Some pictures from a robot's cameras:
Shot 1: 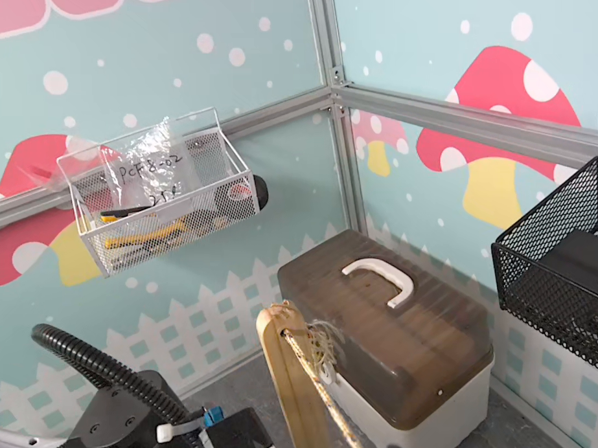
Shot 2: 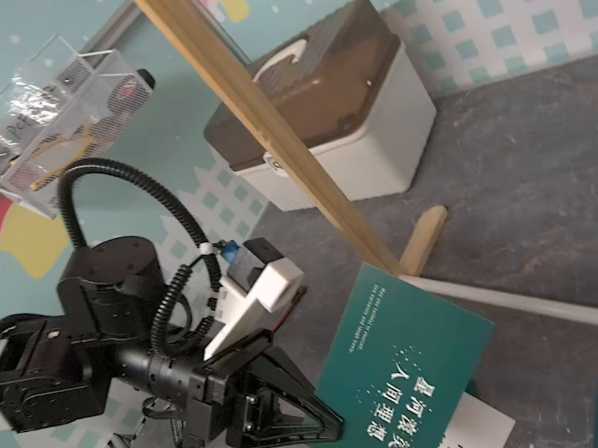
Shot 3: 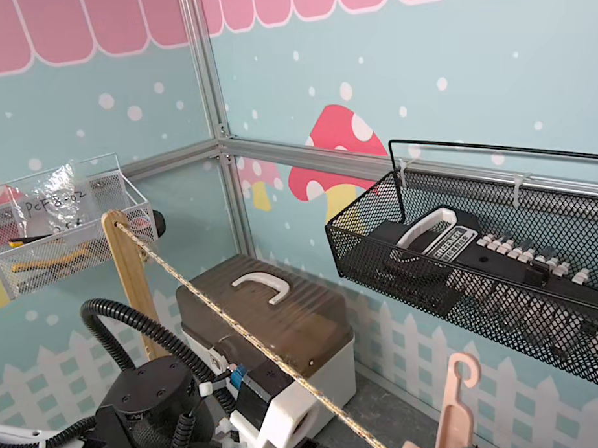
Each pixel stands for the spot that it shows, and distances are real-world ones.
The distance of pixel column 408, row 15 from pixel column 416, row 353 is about 0.529 metres.
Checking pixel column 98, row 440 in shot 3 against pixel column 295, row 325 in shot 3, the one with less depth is pixel column 98, row 440 in shot 3.
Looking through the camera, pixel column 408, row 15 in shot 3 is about 0.593 metres away.
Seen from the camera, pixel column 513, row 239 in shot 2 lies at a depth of 0.475 metres.
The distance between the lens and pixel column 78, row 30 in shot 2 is 0.819 metres.
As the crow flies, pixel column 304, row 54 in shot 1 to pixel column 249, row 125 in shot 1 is 0.163 metres.
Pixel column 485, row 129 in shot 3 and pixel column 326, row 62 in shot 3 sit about 0.299 metres from each other.
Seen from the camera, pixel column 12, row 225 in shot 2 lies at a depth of 0.744 metres.
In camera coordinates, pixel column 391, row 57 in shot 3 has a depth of 0.634 metres.
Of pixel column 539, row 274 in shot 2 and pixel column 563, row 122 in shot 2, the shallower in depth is pixel column 539, row 274 in shot 2.
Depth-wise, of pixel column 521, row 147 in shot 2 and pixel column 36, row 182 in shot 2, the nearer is pixel column 521, row 147 in shot 2.
